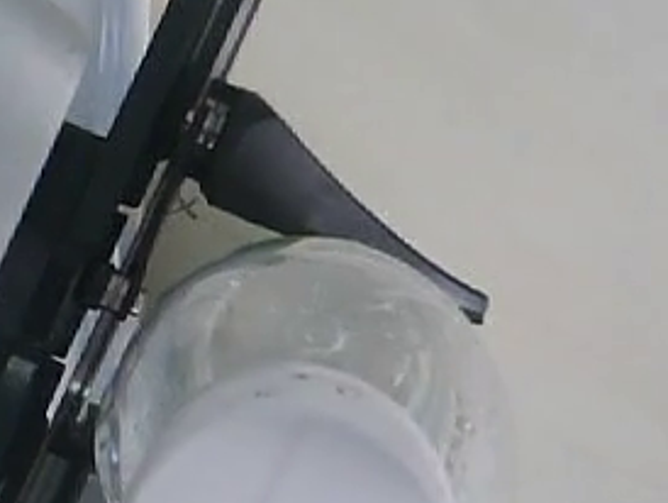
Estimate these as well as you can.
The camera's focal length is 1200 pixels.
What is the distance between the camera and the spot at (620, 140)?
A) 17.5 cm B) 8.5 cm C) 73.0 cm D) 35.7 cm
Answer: D)
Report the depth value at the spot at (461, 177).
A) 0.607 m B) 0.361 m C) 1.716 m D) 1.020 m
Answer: B)
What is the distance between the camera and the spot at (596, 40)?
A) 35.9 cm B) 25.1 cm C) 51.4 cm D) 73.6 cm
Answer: A)
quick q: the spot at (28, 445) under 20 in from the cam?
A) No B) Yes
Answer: B)
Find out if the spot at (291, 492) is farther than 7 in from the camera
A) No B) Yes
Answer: A)
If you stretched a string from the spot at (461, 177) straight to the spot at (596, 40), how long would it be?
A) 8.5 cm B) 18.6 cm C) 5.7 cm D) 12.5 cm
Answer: C)
